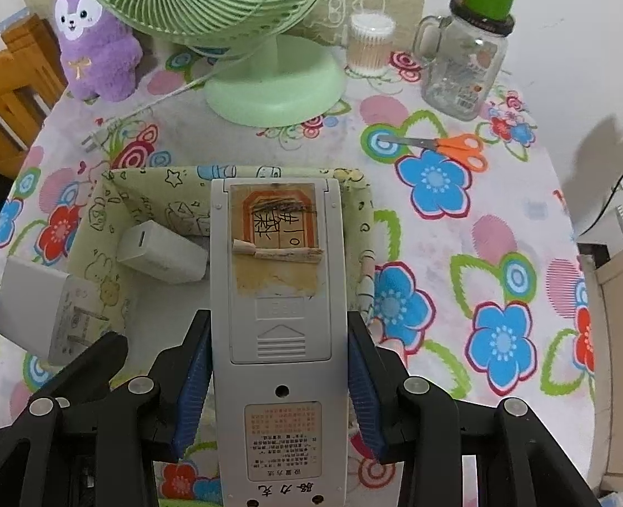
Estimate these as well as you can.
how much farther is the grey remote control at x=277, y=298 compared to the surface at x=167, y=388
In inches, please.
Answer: 1.2
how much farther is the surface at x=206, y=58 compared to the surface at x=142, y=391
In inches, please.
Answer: 13.3
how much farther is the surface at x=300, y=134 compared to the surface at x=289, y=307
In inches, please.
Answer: 9.6
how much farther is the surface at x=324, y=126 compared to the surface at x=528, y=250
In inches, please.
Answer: 2.2
